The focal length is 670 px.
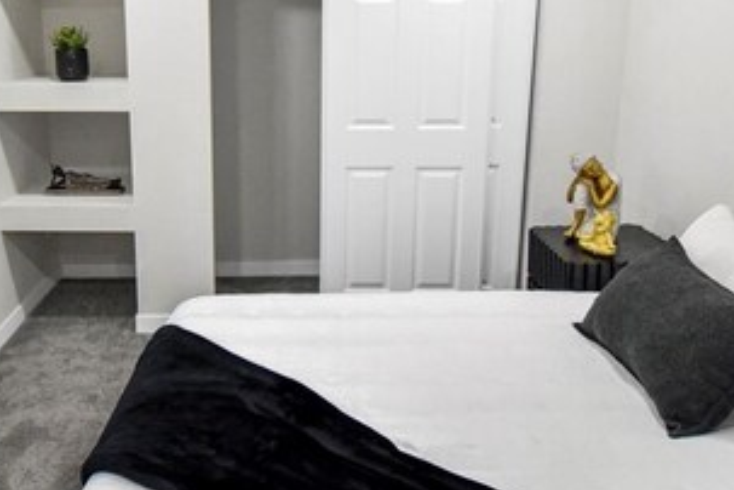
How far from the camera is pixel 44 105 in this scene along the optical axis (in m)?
2.89

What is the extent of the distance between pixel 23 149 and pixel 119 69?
27.1 inches

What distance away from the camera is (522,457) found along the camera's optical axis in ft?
5.20

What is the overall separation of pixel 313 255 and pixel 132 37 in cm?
176

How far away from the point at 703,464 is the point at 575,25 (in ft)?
7.15

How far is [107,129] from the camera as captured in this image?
3.59 metres

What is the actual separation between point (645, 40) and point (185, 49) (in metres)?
2.05

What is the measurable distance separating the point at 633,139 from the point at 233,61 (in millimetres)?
2073

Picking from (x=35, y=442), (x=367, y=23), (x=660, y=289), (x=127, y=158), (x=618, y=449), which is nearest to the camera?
(x=618, y=449)

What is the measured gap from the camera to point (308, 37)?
12.0 ft

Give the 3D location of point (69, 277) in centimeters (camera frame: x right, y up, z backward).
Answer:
(-180, -19, -385)

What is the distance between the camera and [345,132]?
322cm

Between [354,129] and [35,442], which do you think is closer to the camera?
[35,442]

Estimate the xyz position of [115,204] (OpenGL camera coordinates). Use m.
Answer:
(-1.24, 0.20, -3.12)

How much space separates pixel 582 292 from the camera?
2.63 meters

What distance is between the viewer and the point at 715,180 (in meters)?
2.65

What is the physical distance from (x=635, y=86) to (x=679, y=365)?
5.85 feet

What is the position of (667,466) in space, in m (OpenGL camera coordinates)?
(0.62, -0.46, -1.59)

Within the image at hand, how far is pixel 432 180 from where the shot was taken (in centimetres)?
336

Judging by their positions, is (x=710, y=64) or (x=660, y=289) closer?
(x=660, y=289)

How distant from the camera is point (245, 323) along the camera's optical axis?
2104 mm

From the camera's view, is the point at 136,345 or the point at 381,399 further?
the point at 136,345

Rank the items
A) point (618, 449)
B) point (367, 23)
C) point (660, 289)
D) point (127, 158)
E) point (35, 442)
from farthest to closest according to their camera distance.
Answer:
point (127, 158), point (367, 23), point (35, 442), point (660, 289), point (618, 449)
